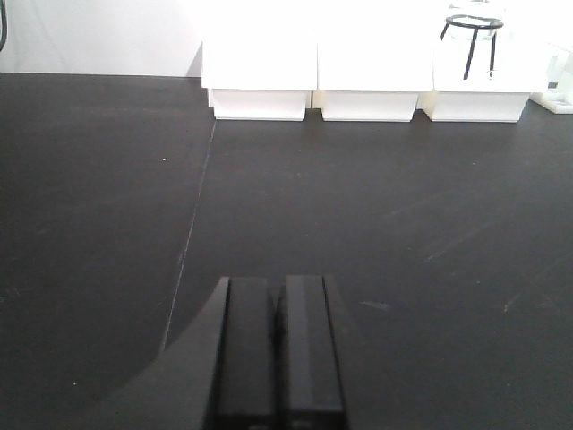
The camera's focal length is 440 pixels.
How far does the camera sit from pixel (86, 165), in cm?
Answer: Pixel (86, 165) sits about 50.6cm away.
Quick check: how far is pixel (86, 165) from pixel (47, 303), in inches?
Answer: 8.6in or so.
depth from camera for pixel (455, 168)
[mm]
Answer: Looks like 525mm.
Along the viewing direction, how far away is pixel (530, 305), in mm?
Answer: 335mm, roughly.
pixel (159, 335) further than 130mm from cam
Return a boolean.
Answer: True
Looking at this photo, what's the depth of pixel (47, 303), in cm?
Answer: It's about 32.5cm away.
